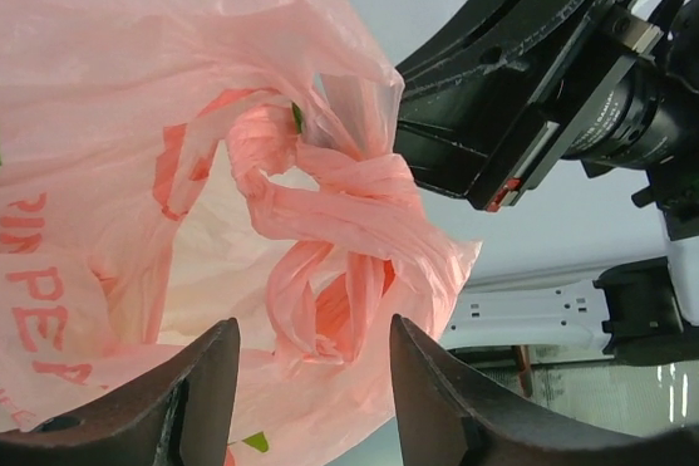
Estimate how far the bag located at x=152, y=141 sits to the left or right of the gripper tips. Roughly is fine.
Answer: 60 mm to the left
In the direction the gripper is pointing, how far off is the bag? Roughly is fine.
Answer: 72 mm
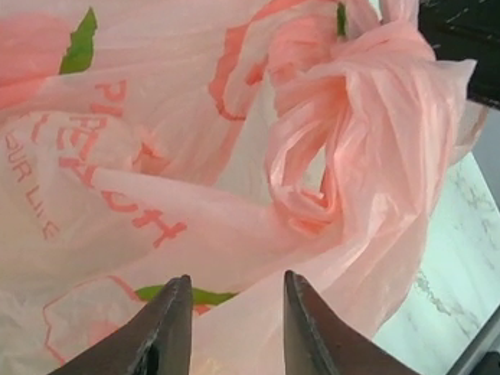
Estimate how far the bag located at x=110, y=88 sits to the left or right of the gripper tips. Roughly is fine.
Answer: 51 mm to the left
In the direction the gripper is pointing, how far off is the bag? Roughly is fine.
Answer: 105 mm
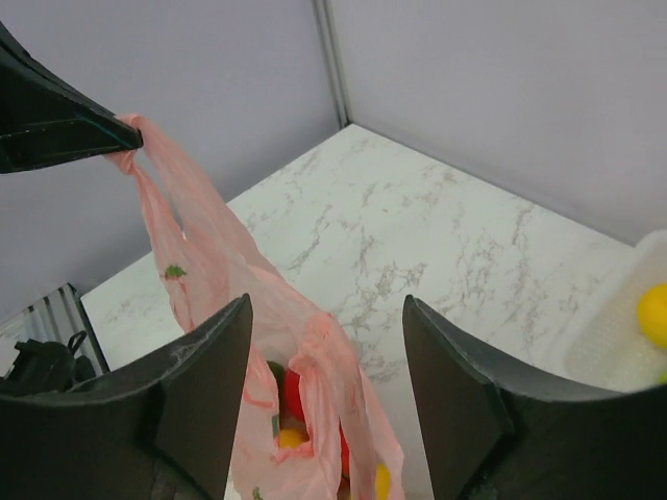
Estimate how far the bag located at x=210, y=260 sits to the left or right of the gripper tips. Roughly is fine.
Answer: 96 mm to the left
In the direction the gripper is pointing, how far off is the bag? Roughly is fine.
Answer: 129 mm
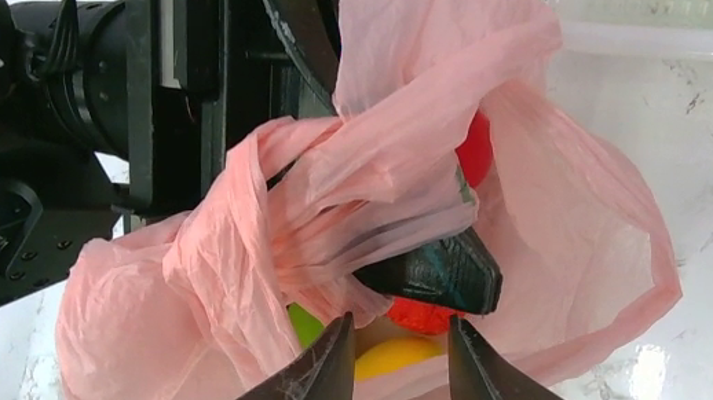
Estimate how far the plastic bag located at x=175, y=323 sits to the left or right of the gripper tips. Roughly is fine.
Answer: 66 mm to the left
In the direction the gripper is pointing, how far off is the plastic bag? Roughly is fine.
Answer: 7 mm
